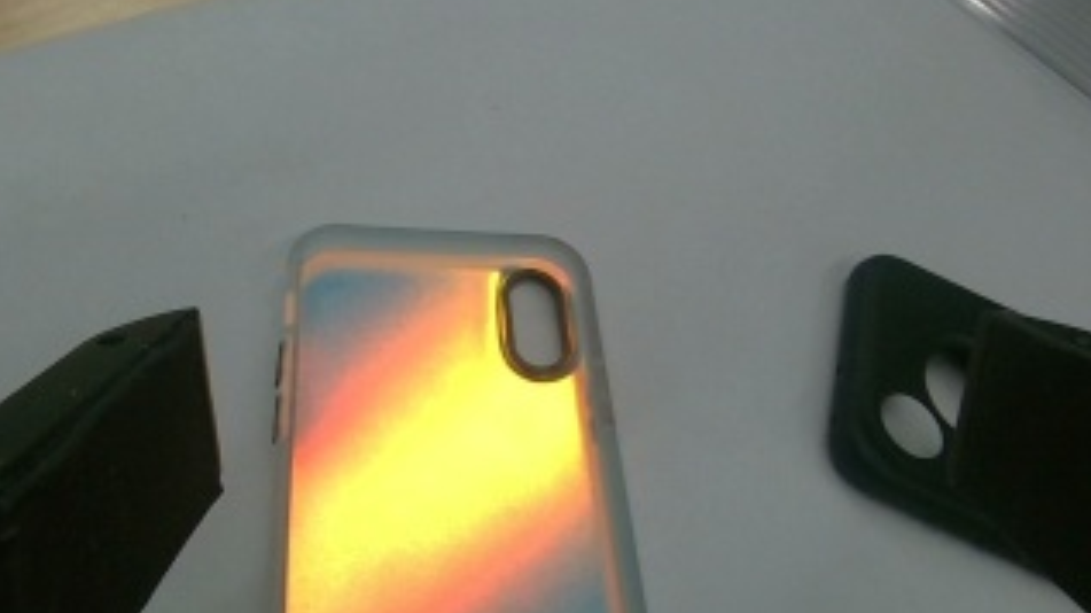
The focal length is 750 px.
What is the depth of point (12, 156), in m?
0.182
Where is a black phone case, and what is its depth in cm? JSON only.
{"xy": [889, 411], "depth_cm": 19.3}
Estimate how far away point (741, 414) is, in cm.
19.2
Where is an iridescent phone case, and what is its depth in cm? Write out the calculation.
Pixel: (445, 494)
Endpoints: (283, 482), (621, 482)
Span in pixels = 621 - 283 = 338 px
Real span ~ 7.5 cm
Distance = focal length * real span / span in pixels = 750 * 7.5 / 338 = 16.6 cm
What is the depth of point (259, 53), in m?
0.219
